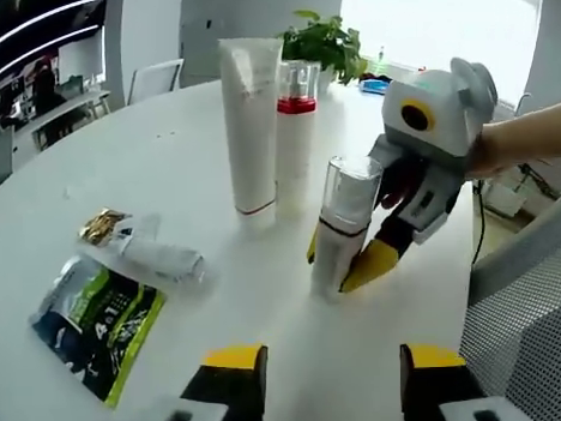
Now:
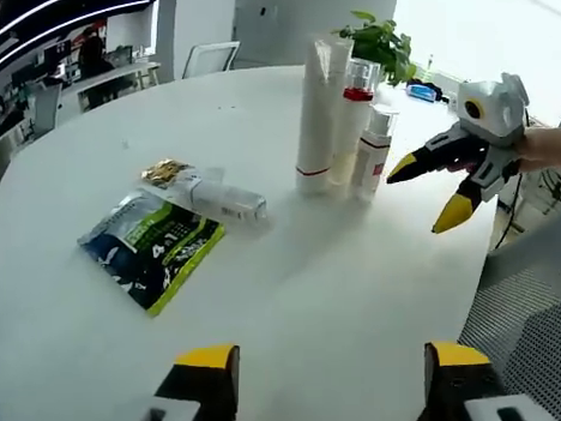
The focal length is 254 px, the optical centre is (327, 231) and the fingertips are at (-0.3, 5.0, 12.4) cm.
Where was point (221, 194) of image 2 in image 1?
[154, 255]
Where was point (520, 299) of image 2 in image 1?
[516, 309]
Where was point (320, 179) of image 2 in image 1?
[264, 214]
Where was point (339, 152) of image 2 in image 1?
[282, 179]
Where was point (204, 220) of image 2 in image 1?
[142, 286]
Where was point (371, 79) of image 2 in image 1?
[310, 84]
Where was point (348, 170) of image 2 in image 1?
[294, 199]
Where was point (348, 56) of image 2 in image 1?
[278, 63]
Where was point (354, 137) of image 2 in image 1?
[297, 157]
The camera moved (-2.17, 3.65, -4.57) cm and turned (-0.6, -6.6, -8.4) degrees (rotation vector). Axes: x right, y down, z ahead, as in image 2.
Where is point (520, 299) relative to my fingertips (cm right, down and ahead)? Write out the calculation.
In image 1: (516, 309)
Lens distortion: too large to triangulate
Depth by eye: about 21.4 cm
Right of the camera: about 21.5 cm
Down from the camera: about 7.5 cm
Offset = (right, down, depth) - fingertips = (21.5, 7.5, 21.4) - (-0.3, 5.0, 12.4) = (21.8, 2.5, 9.0) cm
If I closed now, would that point be between the fingertips? no
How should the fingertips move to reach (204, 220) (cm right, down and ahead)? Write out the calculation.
In image 1: (142, 286)
Lens distortion: too large to triangulate
Depth by eye: about 24.8 cm
Right of the camera: about -13.2 cm
Down from the camera: about -1.2 cm
Offset = (right, down, depth) - fingertips = (-13.2, -1.2, 24.8) - (-0.3, 5.0, 12.4) = (-12.9, -6.2, 12.4) cm
If I closed now, would that point be between the fingertips? no
